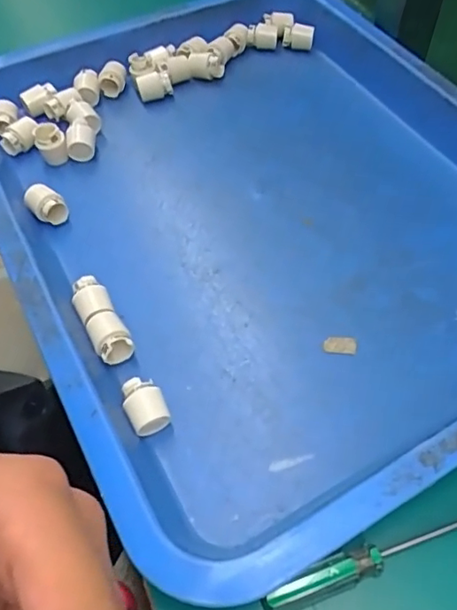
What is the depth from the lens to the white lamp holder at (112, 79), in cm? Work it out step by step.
Edges: (112, 60), (112, 98)
Physical size across the view ≈ 3.2 cm
Size in pixels = 98 - 60 = 38 px
Focal length ≈ 550 px
Distance from the camera = focal length × physical size / size in pixels = 550 × 3.2 / 38 = 46.3 cm
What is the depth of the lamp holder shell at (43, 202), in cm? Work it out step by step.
Edges: (29, 186), (64, 223)
Physical size across the view ≈ 3.5 cm
Size in pixels = √((64 - 29)² + (223 - 186)²) = 51 px
Distance from the camera = focal length × physical size / size in pixels = 550 × 3.5 / 51 = 37.7 cm
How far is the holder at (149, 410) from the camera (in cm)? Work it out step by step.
Edges: (131, 378), (158, 432)
Physical size across the view ≈ 3.2 cm
Size in pixels = √((158 - 131)² + (432 - 378)²) = 60 px
Distance from the camera = focal length × physical size / size in pixels = 550 × 3.2 / 60 = 29.3 cm
